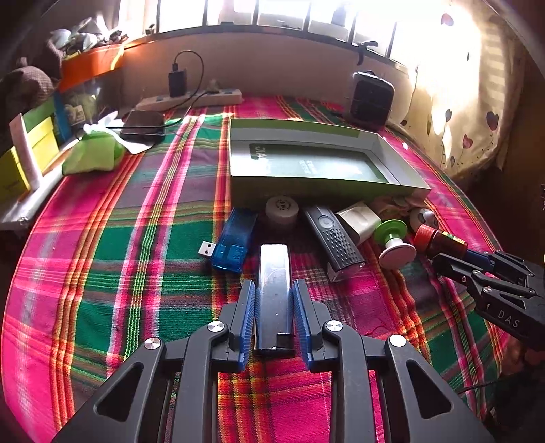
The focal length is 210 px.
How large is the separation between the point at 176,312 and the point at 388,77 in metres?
0.790

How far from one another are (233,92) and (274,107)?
0.348ft

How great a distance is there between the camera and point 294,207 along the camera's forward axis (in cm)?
17.3

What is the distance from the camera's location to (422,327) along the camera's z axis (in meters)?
0.128

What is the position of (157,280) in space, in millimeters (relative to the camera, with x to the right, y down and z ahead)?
(-84, 36, 135)

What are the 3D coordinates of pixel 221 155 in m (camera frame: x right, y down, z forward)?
(-0.064, -0.098, 0.252)

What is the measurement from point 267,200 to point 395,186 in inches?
5.54

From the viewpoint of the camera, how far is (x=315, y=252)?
16.8 centimetres

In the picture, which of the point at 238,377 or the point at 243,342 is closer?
the point at 243,342

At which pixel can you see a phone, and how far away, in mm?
(143, 125), 265 mm

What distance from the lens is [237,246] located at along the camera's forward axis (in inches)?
5.78

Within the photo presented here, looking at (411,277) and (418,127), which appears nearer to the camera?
(411,277)

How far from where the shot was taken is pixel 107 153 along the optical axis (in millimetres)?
195

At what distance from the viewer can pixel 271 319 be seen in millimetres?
106

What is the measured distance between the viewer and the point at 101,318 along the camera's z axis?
10.6 centimetres

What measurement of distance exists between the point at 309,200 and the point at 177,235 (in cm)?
11.9

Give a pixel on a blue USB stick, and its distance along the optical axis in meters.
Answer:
(232, 245), 0.147 meters

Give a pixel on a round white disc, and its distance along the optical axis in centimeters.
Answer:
(282, 208), 17.1 centimeters

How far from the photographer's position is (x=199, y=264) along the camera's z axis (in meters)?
0.149

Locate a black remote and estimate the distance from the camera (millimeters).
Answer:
[332,241], 150 millimeters

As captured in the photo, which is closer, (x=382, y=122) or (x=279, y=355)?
(x=279, y=355)
